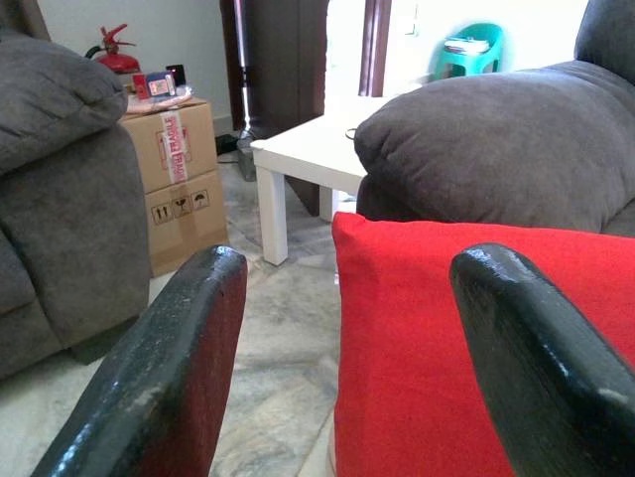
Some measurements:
**Question:** Point <578, 189> is how far from the camera? Answer in a sentence.
**Answer:** From the viewpoint of this photo, point <578, 189> is 40.0 centimeters away.

**Question:** Which is at a greater distance from the camera, point <525, 208> or point <5, 205>? Answer in a sentence.
**Answer:** In terms of distance to the camera, between point <525, 208> and point <5, 205> the larger belongs to point <5, 205>.

**Question:** What's the depth to point <353, 231>? Answer in a sentence.
**Answer:** The distance between the lens and point <353, 231> is 31.7 centimeters.

